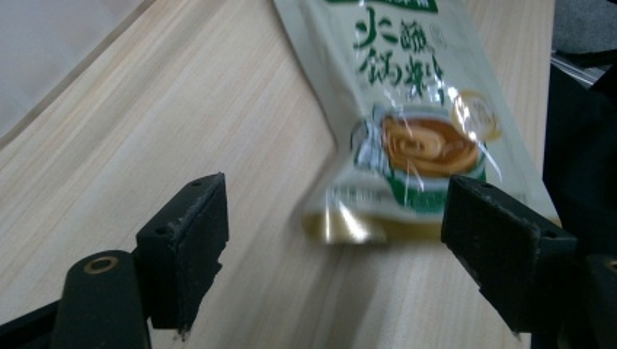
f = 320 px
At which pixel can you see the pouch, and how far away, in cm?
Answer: (408, 122), 14.9 centimetres
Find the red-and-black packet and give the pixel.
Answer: I can't see the red-and-black packet here.
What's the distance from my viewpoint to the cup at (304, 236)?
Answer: I can't spot any cup.
